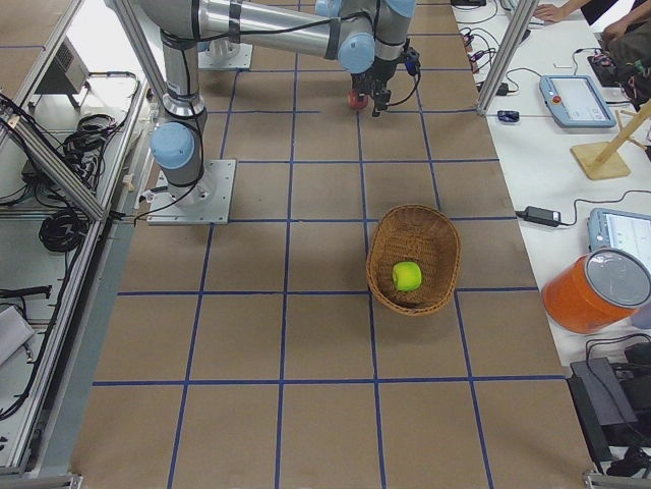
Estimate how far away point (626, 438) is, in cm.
89.0
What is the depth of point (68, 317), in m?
1.726
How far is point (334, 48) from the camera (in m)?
0.767
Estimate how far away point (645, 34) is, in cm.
175.2
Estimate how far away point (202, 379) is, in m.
0.952
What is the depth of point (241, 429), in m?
0.894
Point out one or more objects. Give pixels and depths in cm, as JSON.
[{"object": "small blue black device", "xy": [502, 115], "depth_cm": 149.6}, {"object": "wooden stand", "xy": [606, 159], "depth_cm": 136.3}, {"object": "black power brick", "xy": [536, 215], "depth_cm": 125.2}]
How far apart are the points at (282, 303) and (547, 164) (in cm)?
110.8
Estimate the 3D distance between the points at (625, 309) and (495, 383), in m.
0.359
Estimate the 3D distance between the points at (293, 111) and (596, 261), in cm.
109.2
